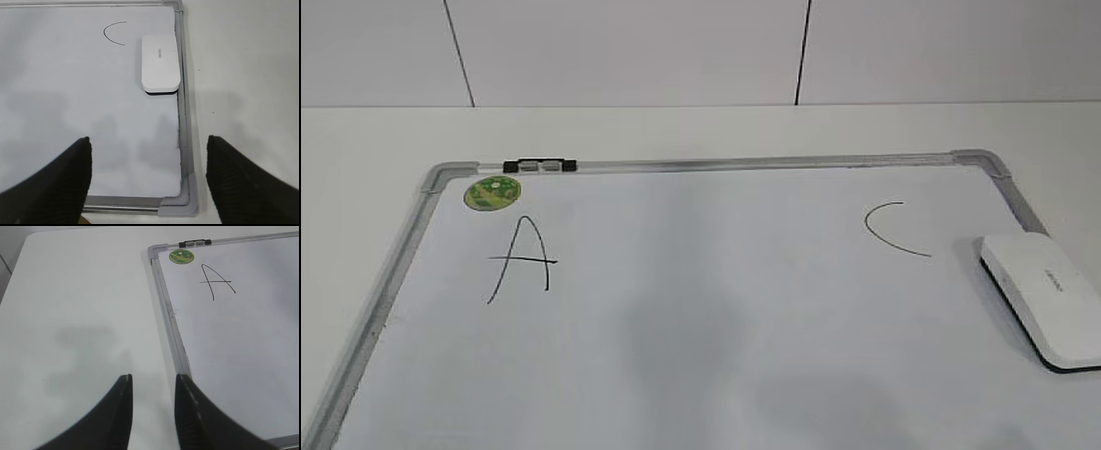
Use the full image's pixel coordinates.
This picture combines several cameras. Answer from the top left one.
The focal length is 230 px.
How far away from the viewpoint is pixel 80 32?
465 millimetres

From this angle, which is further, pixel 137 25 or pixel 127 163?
pixel 137 25

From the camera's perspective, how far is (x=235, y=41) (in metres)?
0.449

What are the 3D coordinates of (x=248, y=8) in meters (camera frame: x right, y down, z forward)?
(0.216, -0.210, 0.510)

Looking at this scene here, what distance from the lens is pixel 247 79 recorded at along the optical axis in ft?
1.283

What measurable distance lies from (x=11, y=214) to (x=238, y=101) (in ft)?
1.159

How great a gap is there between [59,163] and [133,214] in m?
0.206

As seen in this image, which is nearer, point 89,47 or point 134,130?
point 134,130

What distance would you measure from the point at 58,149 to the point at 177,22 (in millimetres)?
335

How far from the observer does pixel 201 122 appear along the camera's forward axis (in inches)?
13.59

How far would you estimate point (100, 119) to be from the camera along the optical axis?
1.124ft

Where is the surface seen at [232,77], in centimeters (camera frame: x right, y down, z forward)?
(14.1, -4.4, 39.5)

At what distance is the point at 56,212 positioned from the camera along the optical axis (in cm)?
8.0

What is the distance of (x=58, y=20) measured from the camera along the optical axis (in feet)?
1.611

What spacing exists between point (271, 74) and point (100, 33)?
329 millimetres

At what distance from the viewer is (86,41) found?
448 millimetres

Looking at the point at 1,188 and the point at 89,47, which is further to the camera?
the point at 89,47
